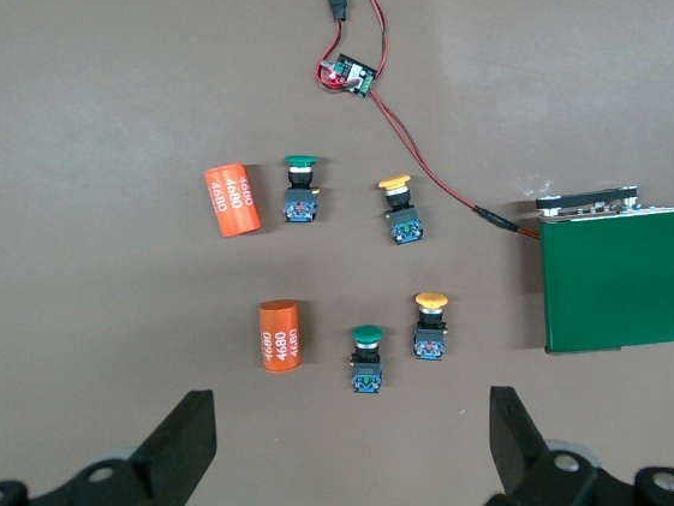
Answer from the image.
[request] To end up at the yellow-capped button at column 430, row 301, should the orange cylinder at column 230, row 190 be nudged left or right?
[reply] right
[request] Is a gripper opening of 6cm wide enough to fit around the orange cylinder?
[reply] Yes.
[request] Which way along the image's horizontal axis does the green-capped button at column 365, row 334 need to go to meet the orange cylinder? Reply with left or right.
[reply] left
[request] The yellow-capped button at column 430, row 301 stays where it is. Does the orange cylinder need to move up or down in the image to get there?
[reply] down
